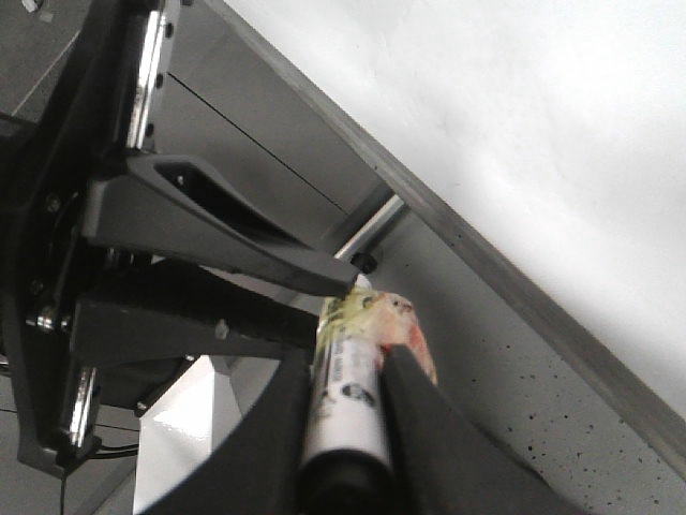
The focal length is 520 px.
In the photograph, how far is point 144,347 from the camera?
0.16 meters

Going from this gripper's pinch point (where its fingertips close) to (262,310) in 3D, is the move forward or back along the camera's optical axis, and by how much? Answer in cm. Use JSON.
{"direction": "forward", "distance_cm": 5.3}

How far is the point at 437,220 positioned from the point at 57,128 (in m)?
0.20

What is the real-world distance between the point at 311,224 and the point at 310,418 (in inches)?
48.90

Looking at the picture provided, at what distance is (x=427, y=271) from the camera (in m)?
1.30

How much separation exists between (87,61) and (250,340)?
89 mm

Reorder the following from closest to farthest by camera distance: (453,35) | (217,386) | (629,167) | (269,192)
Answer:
(629,167) → (453,35) → (217,386) → (269,192)

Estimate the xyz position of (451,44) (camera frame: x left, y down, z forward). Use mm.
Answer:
(-50, -96, 252)

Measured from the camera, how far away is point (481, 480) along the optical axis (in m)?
0.07

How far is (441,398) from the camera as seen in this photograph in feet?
0.29

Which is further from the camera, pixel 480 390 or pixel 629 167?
pixel 480 390

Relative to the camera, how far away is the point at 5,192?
0.14m

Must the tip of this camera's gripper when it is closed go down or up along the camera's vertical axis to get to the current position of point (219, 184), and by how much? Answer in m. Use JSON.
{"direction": "up", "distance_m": 0.051}

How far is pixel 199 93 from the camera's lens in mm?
996

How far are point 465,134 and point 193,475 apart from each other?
0.727ft

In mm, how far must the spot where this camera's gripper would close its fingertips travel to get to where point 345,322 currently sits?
17

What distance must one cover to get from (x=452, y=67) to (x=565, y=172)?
3.21 inches

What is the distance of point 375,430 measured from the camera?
0.288 ft

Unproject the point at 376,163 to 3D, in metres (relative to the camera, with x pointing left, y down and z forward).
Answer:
(-0.019, -0.053, 0.339)

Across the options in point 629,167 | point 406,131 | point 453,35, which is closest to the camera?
point 629,167

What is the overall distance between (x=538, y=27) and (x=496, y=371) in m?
1.00

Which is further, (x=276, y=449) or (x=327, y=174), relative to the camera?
(x=327, y=174)

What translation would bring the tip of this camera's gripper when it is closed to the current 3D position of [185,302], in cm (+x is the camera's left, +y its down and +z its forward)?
(5.1, -1.5, 4.6)

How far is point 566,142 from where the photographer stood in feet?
0.67

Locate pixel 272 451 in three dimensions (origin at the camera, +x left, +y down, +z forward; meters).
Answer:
(0.011, 0.029, 0.075)

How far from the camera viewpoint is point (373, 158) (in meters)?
0.34
